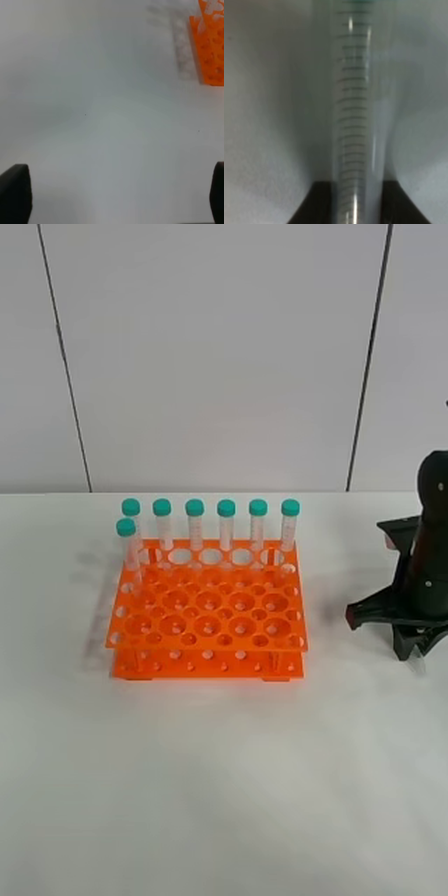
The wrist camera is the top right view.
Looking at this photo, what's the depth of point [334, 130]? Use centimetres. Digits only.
11.0
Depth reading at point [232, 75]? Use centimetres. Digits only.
10.4
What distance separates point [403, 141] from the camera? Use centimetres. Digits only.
11.3
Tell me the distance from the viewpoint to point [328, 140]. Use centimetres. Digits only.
11.2
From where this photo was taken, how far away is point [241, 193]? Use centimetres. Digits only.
11.8
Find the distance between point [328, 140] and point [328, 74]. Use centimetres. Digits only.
2.1
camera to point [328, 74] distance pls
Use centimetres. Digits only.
10.5
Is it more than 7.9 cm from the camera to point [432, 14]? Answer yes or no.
Yes
